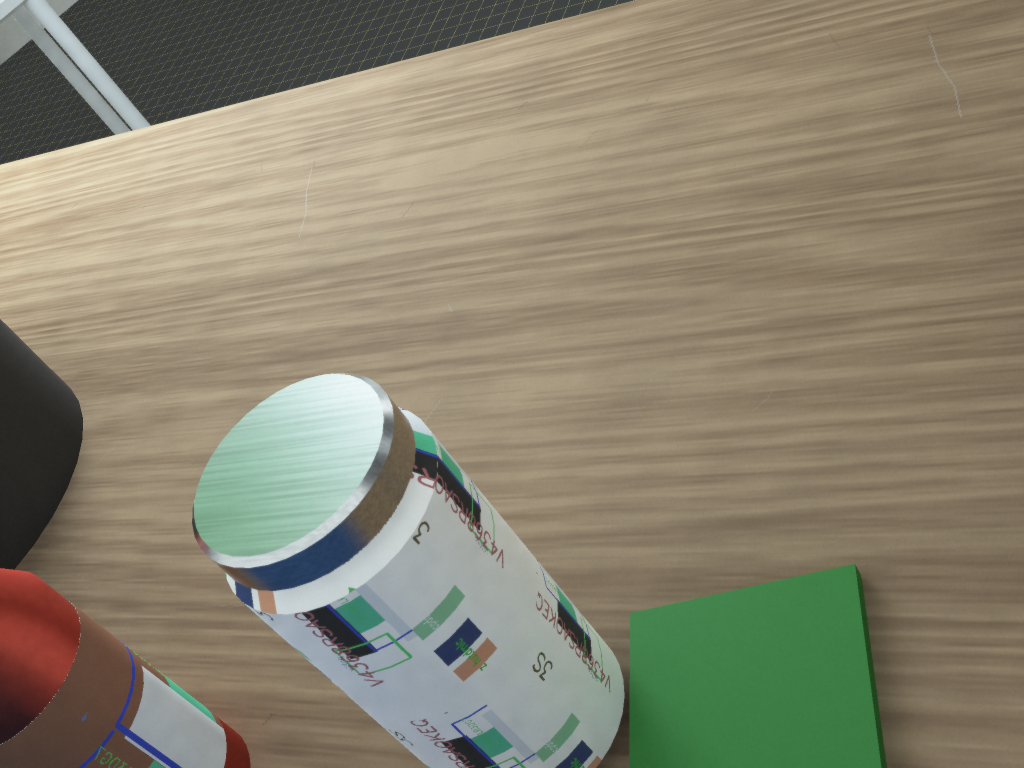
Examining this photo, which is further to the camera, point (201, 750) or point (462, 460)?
point (462, 460)

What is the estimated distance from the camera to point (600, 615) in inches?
18.24

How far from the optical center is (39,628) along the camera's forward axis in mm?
419

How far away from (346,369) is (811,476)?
24.8cm

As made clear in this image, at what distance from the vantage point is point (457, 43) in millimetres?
2255

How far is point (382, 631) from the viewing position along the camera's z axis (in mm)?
351

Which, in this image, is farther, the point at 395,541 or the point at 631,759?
the point at 631,759

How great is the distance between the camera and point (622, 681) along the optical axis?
43.3 cm

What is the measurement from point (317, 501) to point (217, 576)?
255mm

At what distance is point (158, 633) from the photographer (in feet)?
1.863

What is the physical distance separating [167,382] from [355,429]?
37.1 centimetres

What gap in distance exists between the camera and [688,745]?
1.334 feet

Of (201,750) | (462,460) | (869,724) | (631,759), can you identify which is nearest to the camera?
(869,724)

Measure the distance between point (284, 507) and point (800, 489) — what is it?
7.68 inches

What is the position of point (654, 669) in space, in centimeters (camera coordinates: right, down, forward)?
(4.6, 9.2, 43.0)

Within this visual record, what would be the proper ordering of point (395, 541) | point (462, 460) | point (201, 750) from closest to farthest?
1. point (395, 541)
2. point (201, 750)
3. point (462, 460)

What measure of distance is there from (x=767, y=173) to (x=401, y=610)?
30.3cm

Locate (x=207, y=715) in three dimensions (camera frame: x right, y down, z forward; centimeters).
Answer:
(-11.0, 12.0, 48.6)

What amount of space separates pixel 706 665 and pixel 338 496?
0.489 feet

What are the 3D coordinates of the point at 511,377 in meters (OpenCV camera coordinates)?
(0.000, -0.003, 0.567)

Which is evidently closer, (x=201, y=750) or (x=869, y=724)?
(x=869, y=724)

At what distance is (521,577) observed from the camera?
0.383 metres

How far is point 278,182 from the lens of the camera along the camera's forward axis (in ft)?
2.543
